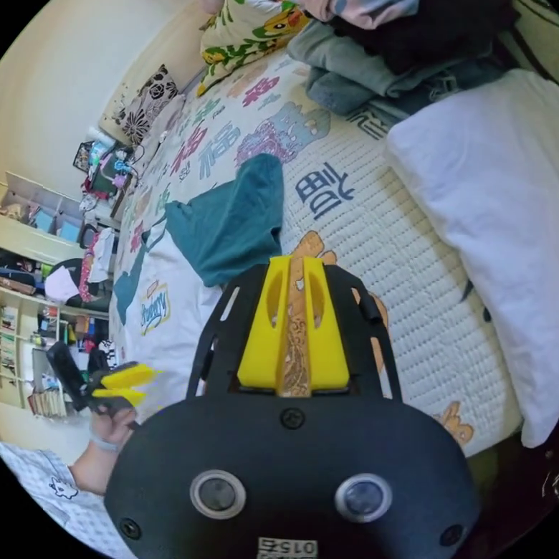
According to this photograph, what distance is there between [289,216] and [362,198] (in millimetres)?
94

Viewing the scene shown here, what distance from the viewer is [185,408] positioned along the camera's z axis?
50mm

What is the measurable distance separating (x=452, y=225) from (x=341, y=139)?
189mm

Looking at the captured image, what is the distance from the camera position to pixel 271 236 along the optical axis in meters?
0.240

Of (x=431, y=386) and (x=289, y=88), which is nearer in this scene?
(x=431, y=386)

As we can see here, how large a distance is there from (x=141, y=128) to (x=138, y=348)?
1685 mm

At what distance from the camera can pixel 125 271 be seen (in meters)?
0.727

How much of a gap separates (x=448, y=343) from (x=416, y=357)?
30 millimetres

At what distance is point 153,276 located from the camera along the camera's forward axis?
0.479 m

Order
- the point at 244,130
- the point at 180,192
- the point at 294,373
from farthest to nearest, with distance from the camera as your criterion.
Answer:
1. the point at 180,192
2. the point at 244,130
3. the point at 294,373

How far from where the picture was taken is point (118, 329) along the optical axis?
0.695 m

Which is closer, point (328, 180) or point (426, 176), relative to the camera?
point (426, 176)

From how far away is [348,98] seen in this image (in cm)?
19.4

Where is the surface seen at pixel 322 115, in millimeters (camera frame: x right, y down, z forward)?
(65, -263, 253)

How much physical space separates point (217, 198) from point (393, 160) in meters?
0.299

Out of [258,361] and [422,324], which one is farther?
[422,324]

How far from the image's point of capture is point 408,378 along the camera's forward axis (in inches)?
5.58

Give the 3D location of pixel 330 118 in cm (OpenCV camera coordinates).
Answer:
(7.5, -24.6, 24.2)

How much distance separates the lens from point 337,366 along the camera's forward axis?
64mm

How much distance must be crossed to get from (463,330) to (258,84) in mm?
709

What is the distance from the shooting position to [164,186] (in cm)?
60.6

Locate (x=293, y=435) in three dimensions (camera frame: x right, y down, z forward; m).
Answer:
(0.003, 0.041, 0.044)

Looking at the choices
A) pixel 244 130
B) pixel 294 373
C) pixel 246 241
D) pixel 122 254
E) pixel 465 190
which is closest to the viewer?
pixel 465 190
